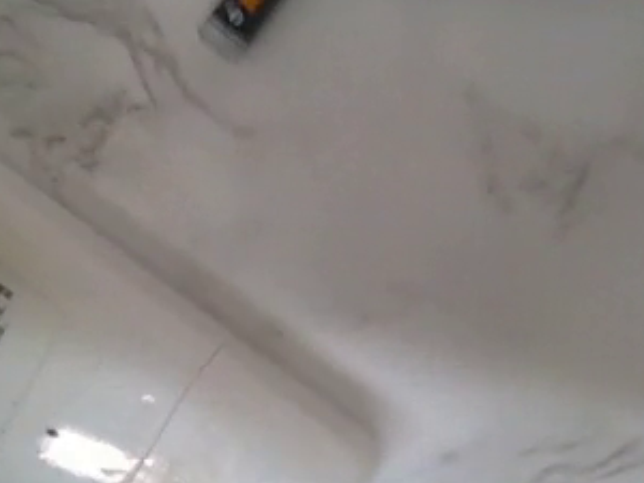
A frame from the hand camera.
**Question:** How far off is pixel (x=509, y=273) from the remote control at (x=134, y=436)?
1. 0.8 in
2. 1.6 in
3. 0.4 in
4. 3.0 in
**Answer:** 4

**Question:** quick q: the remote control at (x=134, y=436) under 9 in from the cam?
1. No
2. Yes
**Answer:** 2

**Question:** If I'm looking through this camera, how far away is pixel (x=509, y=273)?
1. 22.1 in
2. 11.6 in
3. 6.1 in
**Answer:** 3

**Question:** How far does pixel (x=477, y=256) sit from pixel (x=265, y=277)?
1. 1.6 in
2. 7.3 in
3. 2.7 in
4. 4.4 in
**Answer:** 1

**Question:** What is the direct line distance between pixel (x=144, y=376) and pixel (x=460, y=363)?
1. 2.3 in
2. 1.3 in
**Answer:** 1

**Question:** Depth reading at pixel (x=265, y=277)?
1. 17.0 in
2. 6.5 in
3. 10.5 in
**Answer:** 2

